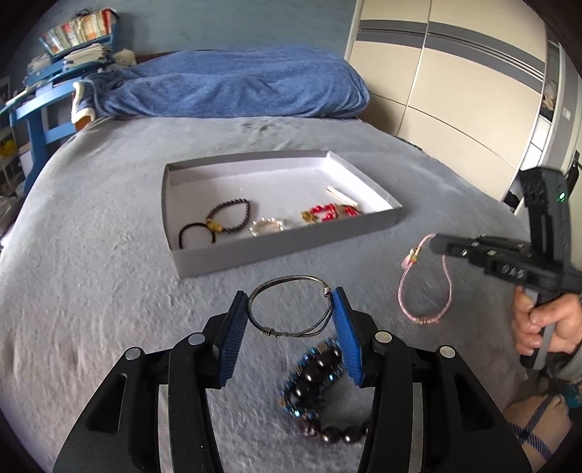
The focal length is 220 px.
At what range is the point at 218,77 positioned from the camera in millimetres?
724

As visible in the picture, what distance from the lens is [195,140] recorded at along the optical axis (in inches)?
18.33

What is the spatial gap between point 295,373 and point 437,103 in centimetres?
162.6

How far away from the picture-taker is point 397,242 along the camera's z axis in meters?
0.283

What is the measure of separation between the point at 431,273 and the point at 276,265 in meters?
0.196

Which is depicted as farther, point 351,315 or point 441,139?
point 441,139

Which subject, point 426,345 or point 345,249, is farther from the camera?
point 345,249

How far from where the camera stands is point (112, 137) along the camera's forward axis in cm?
46.1

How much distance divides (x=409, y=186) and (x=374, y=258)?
0.307m

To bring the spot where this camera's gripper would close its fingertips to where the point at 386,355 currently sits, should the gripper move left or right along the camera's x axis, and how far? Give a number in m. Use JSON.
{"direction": "right", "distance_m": 0.033}

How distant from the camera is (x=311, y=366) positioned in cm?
14.1

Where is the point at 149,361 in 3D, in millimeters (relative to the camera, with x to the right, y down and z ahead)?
(-55, 47, 64)

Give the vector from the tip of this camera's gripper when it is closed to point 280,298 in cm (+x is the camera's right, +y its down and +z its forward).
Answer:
(-0.9, 1.6, 6.0)

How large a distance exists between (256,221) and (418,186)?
0.425 metres

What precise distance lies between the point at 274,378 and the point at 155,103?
0.973 meters

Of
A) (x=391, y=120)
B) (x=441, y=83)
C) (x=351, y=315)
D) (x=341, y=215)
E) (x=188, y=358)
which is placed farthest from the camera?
(x=391, y=120)

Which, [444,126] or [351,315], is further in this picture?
[444,126]

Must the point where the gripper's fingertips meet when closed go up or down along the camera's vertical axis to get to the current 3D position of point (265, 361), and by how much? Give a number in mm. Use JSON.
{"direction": "down", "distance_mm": 53}

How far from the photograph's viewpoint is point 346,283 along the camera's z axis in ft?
0.708

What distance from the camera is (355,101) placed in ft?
2.944

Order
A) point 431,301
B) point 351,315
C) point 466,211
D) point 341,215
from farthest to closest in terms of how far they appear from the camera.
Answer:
point 466,211 > point 341,215 > point 431,301 > point 351,315

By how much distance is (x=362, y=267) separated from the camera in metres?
0.237

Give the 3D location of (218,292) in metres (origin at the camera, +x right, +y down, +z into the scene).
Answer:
(-0.064, 0.045, 0.185)

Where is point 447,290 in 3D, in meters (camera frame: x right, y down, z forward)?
(0.195, 0.061, 0.225)

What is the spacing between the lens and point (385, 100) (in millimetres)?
1396

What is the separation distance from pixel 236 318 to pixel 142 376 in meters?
0.050

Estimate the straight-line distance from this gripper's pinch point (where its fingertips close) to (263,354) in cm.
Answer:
5.7
